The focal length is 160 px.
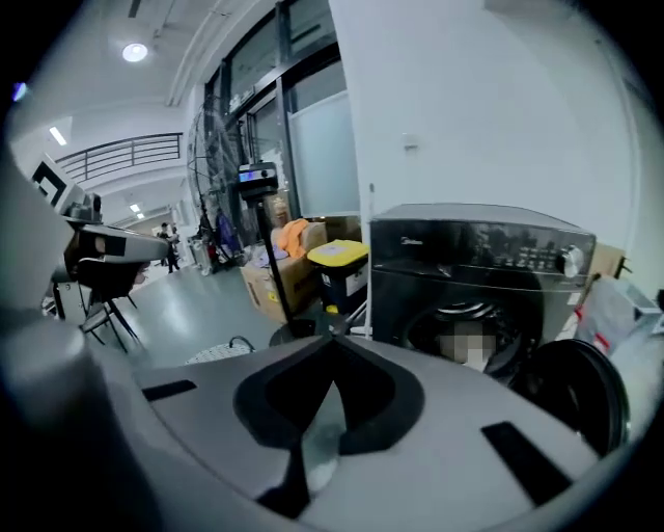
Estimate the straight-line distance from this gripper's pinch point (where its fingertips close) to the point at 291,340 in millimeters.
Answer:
1077

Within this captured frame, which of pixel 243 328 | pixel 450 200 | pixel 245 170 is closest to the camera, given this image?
pixel 245 170

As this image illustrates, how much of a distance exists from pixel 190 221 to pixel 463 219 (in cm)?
537.8

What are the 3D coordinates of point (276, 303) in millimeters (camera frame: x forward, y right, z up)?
(1146, -440, -327)

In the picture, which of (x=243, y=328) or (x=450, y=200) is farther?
(x=243, y=328)

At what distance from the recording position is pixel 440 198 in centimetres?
82.7

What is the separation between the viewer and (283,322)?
1215mm

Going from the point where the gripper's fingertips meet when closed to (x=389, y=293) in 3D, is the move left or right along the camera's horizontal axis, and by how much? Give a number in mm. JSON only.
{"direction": "right", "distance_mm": 157}

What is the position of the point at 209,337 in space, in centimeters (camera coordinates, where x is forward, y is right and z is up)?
(111.8, -112.3, -68.3)

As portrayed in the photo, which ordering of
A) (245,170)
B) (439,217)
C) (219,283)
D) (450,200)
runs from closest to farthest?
(439,217)
(245,170)
(450,200)
(219,283)

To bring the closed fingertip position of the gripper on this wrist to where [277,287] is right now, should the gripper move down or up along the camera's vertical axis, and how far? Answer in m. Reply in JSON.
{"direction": "down", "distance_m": 0.096}

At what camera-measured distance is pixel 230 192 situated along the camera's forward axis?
8.070 feet

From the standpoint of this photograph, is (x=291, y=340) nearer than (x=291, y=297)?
Yes

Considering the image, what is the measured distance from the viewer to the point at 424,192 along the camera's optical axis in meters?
0.862

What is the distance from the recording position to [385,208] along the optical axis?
1.028m

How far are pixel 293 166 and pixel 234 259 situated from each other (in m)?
2.136

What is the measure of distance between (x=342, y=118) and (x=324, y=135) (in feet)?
0.825

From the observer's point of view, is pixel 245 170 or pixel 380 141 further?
pixel 380 141

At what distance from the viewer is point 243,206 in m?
2.440

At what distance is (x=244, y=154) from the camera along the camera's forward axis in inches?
75.72

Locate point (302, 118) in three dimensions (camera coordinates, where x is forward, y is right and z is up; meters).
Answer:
(1.368, -0.347, 1.561)

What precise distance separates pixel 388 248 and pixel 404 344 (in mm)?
333

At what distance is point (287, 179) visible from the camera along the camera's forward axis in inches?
66.86

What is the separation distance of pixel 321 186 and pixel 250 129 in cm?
154.6

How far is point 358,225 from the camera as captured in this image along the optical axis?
70.31 inches

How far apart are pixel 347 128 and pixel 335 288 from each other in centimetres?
142.5

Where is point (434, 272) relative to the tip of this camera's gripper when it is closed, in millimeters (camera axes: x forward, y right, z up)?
(214, 233, 27)
